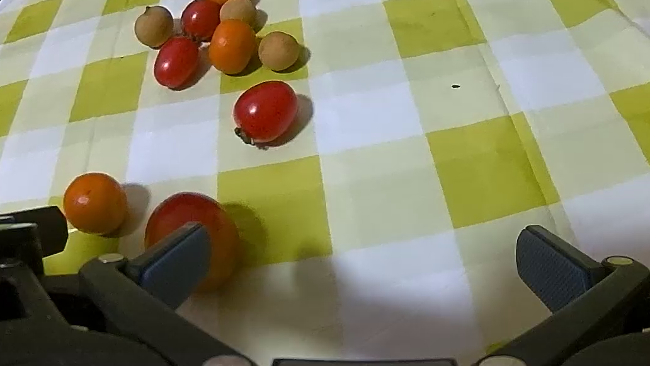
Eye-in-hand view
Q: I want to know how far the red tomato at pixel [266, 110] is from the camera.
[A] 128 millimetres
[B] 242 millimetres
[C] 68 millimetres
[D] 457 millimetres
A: B
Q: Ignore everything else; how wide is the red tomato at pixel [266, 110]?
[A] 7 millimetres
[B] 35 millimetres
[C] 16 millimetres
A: B
